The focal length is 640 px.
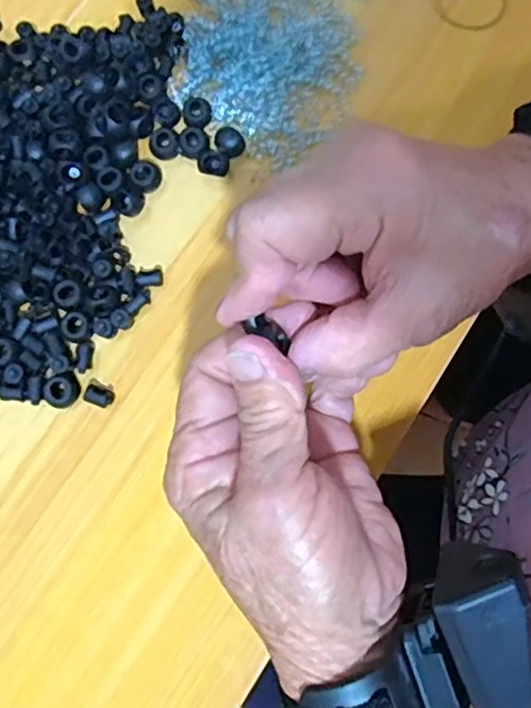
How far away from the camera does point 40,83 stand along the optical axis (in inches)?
14.77

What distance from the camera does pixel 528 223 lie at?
0.218m

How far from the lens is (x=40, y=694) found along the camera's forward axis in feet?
1.112

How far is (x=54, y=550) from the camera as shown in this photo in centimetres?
34.8

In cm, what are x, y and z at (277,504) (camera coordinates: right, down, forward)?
(0.5, 4.7, 21.0)

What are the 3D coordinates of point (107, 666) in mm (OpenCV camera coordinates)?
(-76, 152, 338)

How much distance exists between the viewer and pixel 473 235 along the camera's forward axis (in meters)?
0.208

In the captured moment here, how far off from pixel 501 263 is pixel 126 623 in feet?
0.839

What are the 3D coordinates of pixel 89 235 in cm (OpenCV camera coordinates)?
(-9.5, -6.5, 35.4)

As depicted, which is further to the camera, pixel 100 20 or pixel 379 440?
pixel 100 20

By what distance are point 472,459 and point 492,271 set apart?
0.241 metres

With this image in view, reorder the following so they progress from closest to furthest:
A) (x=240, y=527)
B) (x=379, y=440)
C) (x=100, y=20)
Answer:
(x=240, y=527), (x=379, y=440), (x=100, y=20)

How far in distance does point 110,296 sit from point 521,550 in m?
0.242

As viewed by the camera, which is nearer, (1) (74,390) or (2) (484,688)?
(2) (484,688)

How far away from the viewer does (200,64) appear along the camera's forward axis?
1.179ft

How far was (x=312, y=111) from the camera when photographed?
1.186 feet

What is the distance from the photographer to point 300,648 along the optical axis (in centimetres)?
22.0

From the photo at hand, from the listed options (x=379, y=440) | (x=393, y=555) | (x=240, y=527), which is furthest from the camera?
(x=379, y=440)

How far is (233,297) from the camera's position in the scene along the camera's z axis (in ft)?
0.743

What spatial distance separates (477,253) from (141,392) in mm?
208

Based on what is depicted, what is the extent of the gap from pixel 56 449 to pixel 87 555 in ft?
0.186

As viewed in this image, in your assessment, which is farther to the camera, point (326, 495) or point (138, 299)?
point (138, 299)

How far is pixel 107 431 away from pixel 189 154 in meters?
0.159
